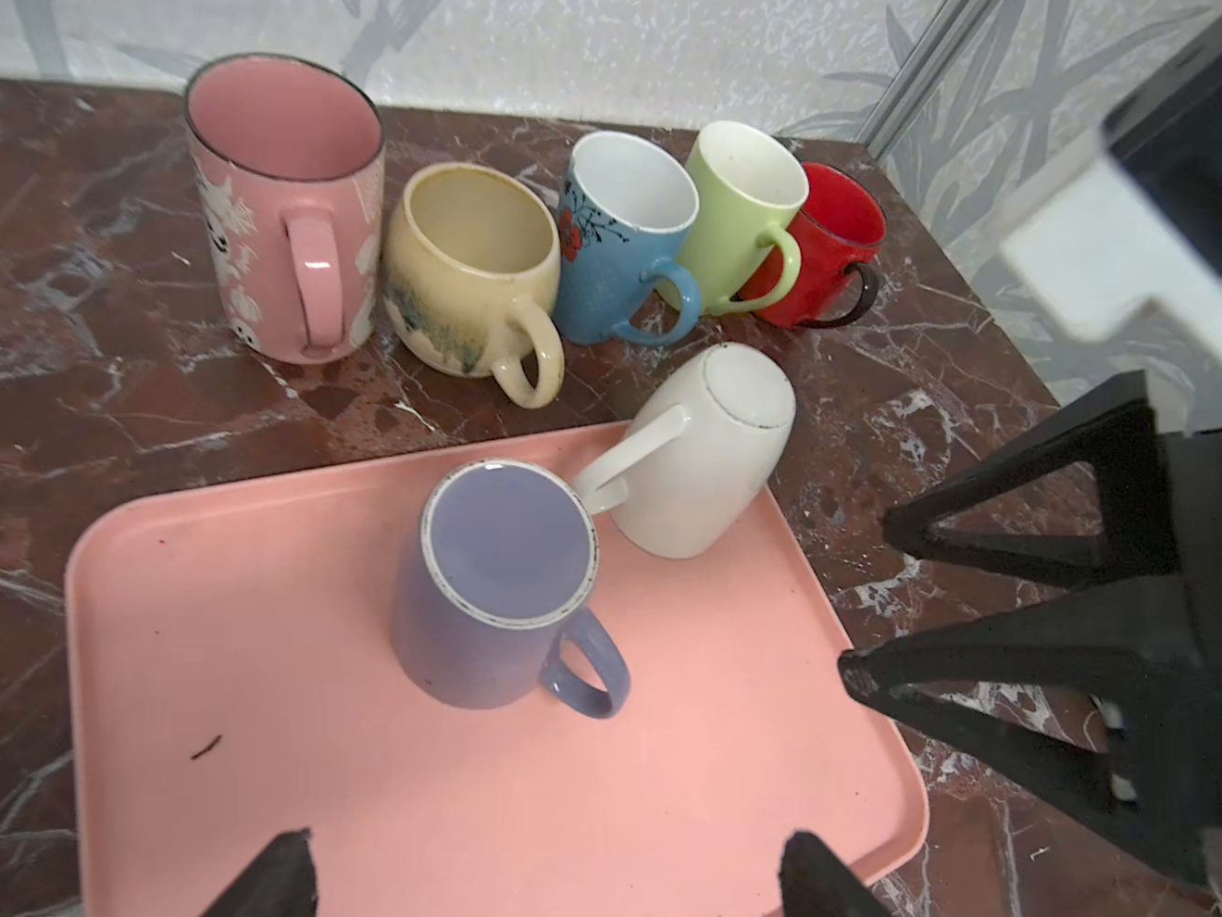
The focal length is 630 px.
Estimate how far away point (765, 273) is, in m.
0.447
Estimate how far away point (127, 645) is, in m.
0.273
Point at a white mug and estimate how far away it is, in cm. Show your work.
Location: (679, 479)
Endpoints: (623, 533), (778, 366)
Size in pixels = √((778 − 623)² + (533 − 366)²) = 228 px
Actual size ≈ 11.9 cm
Depth = focal length × actual size / size in pixels = 630 × 11.9 / 228 = 32.9 cm
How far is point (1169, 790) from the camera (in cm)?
13.0
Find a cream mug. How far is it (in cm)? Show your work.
Location: (468, 232)
Endpoints: (385, 289), (558, 283)
Size in pixels = √((558 − 385)² + (289 − 283)²) = 173 px
Actual size ≈ 9.4 cm
Depth = focal length × actual size / size in pixels = 630 × 9.4 / 173 = 34.2 cm
